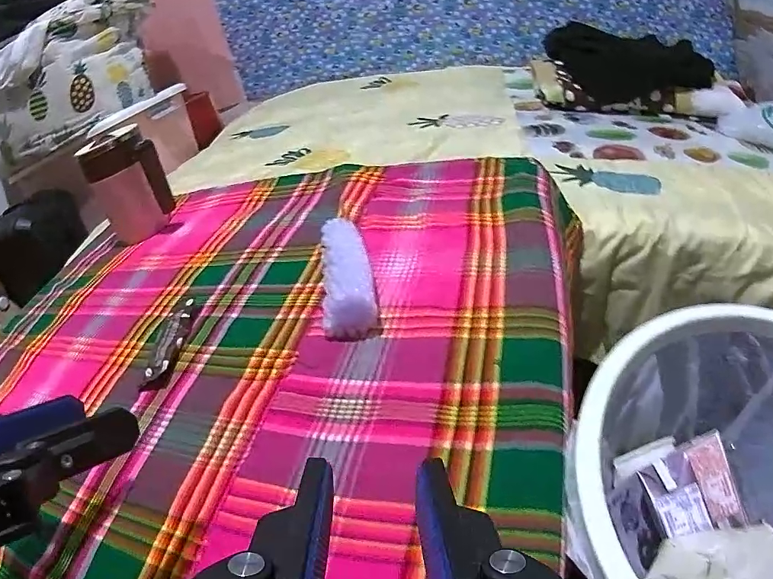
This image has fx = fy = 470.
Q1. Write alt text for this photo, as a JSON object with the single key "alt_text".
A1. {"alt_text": "A bedroom seen from behind a robot gripper, with a bright plaid cloth in front and pineapple-print bedding behind it."}

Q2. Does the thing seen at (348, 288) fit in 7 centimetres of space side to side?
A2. yes

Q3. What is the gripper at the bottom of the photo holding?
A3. Nothing; its jaws are empty.

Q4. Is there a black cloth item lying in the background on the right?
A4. Yes, there is.

